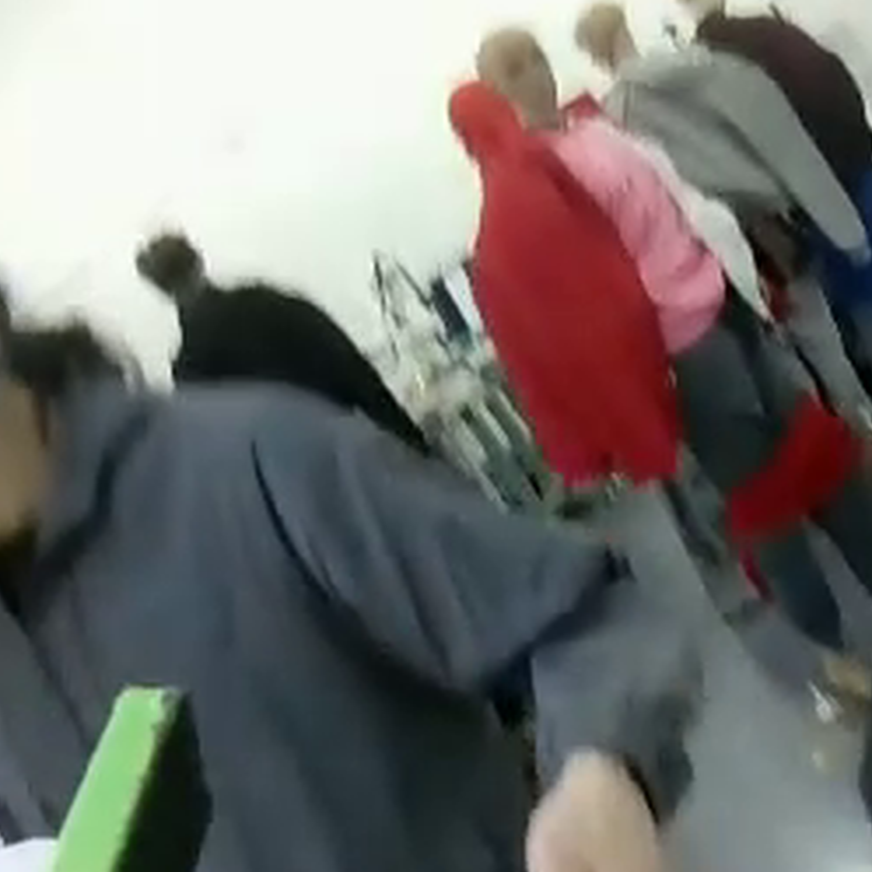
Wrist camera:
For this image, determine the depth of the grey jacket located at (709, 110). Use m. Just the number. 3.092
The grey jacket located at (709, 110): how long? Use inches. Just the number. 29.8
